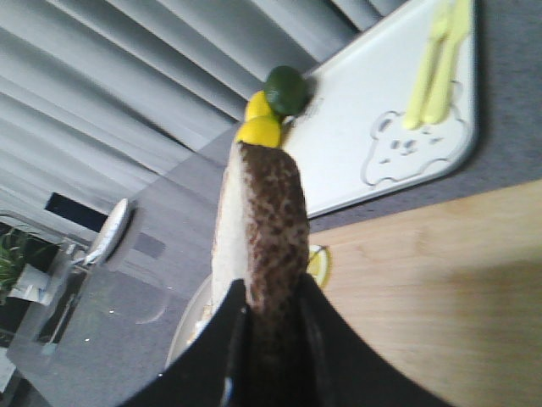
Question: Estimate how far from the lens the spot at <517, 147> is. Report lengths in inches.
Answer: Roughly 12.0in from the viewpoint.

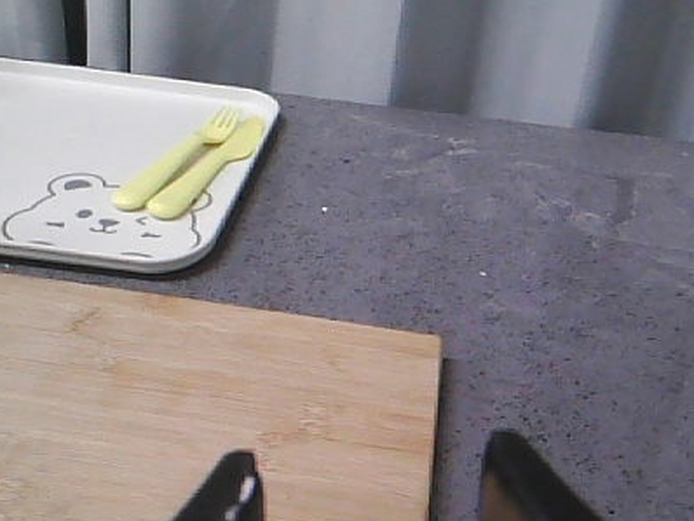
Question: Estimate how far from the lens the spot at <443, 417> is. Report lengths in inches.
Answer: Roughly 15.7in from the viewpoint.

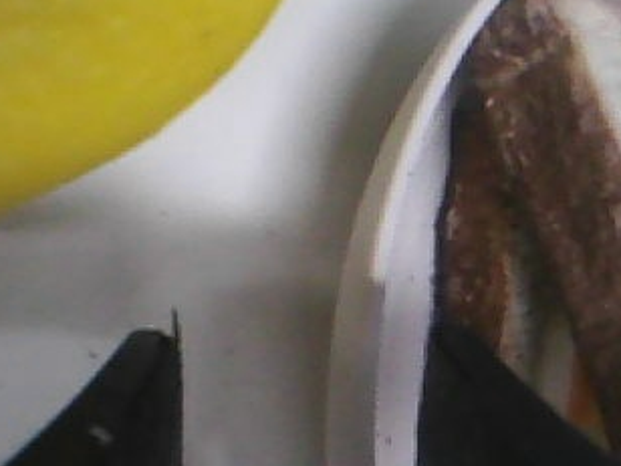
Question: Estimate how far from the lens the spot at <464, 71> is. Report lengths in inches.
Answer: Roughly 6.4in from the viewpoint.

